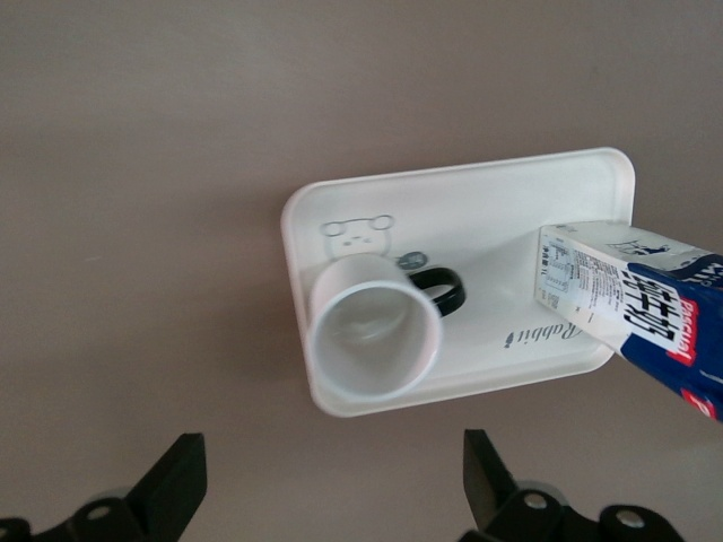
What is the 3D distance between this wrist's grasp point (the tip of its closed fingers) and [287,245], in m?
0.216

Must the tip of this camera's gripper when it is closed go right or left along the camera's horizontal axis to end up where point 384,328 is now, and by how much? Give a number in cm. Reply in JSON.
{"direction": "right", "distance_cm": 2.8}

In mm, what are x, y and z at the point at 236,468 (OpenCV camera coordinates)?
(-125, 187, 424)

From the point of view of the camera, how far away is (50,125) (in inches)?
12.17

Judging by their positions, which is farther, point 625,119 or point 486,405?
point 486,405

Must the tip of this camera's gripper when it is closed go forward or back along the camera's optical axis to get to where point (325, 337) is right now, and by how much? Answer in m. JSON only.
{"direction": "forward", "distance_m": 0.185}

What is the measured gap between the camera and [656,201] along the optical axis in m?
0.404

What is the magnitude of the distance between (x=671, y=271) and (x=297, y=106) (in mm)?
281

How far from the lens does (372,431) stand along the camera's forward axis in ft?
1.429

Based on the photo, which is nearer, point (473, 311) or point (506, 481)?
point (506, 481)

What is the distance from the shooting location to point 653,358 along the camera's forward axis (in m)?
0.290

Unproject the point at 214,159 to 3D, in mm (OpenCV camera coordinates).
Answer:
(-115, -89, 333)

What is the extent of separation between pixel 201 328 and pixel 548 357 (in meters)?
0.333

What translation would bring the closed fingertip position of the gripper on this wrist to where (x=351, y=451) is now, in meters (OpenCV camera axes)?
(-0.003, 0.114, 0.274)

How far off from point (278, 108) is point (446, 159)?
140 mm

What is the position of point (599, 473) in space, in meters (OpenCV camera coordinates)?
(0.272, 0.230, 0.503)

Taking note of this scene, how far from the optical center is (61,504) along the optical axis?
16.00 inches

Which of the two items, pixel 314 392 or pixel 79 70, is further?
pixel 314 392

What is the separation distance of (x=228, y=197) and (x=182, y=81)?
87 mm

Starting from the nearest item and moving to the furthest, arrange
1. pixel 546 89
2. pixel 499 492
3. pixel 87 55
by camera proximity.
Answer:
1. pixel 499 492
2. pixel 87 55
3. pixel 546 89

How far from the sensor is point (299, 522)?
457 mm

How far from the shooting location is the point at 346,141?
13.54 inches

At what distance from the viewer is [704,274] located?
0.873ft

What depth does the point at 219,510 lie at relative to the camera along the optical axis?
17.19 inches

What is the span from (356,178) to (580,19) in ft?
0.711

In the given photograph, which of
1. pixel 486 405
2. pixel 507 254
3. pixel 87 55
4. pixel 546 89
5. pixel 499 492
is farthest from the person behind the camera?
pixel 486 405

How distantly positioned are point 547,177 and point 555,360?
18.6 cm
